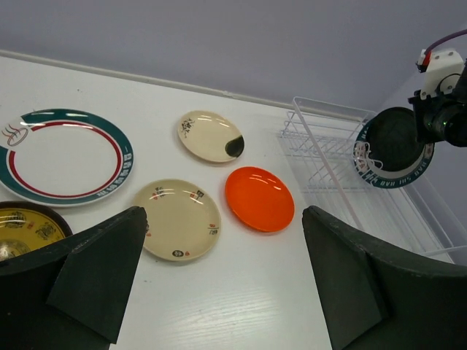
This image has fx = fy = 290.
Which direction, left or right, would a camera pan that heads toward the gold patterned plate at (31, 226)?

left

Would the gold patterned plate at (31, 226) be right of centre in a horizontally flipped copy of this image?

yes

